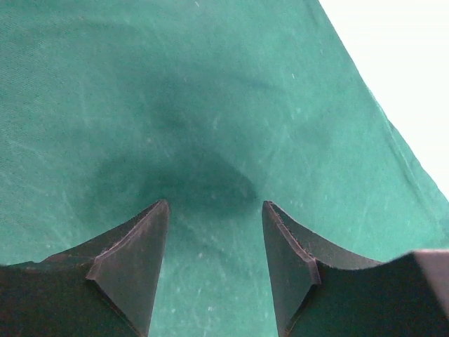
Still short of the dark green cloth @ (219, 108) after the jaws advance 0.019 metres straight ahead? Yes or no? yes
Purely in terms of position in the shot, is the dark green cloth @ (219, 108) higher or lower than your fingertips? higher
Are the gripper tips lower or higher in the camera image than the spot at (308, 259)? higher
